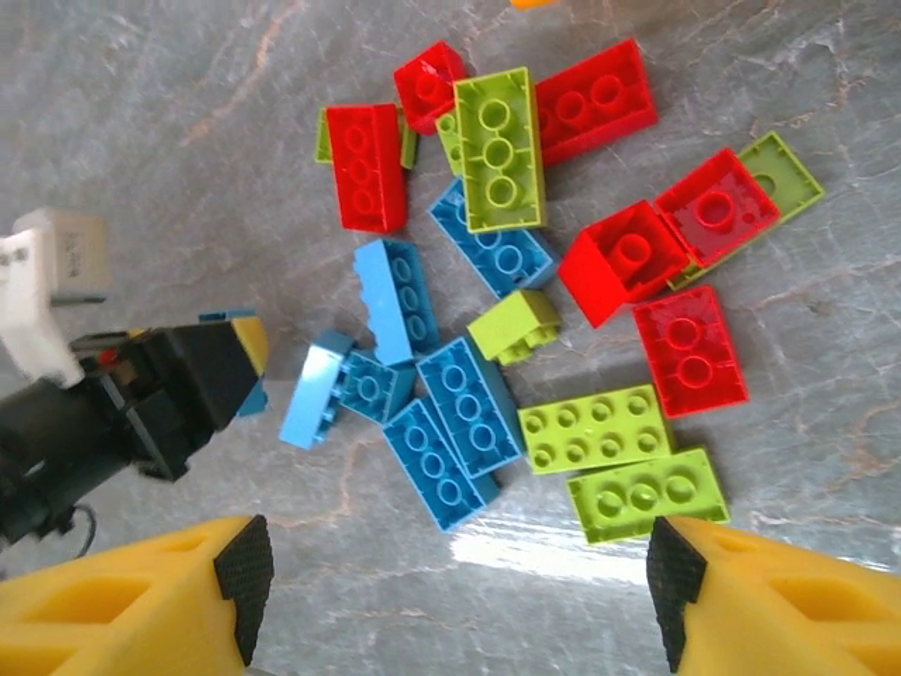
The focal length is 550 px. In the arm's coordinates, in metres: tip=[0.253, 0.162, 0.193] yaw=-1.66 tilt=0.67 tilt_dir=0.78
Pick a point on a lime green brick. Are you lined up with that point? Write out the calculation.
Lime green brick: at (614, 428)
Going straight down, the gripper lands at: (654, 405)
Gap right in the picture ~ -0.018 m
Gap up in the picture ~ -0.012 m
Picture right, in the arm's axes = (cos(yaw), sin(yaw)) = (cos(-1.66), sin(-1.66)) = (-0.089, -0.996)
Picture up, in the arm's axes = (-sin(yaw), cos(yaw)) = (0.996, -0.089)
Move = gap right * picture right + gap up * picture up = -0.018 * (-0.089, -0.996) + (-0.012) * (0.996, -0.089) = (-0.010, 0.019) m
Target = tip + move = (0.253, 0.162) + (-0.010, 0.019) = (0.243, 0.181) m
Distance to move = sqrt((-0.010)**2 + 0.019**2) = 0.021 m
Lined up (within 0.02 m)? 0.021 >= 0.02, so no
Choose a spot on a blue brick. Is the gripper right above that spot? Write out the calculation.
Blue brick: at (455, 496)
Going straight down, the gripper lands at: (654, 405)
Gap right in the picture ~ -0.098 m
Gap up in the picture ~ -0.056 m
Picture right, in the arm's axes = (cos(yaw), sin(yaw)) = (cos(-1.66), sin(-1.66)) = (-0.089, -0.996)
Picture up, in the arm's axes = (-sin(yaw), cos(yaw)) = (0.996, -0.089)
Move = gap right * picture right + gap up * picture up = -0.098 * (-0.089, -0.996) + (-0.056) * (0.996, -0.089) = (-0.047, 0.103) m
Target = tip + move = (0.253, 0.162) + (-0.047, 0.103) = (0.206, 0.265) m
Distance to move = sqrt((-0.047)**2 + 0.103**2) = 0.113 m
Lined up (within 0.02 m)? 0.113 >= 0.02, so no
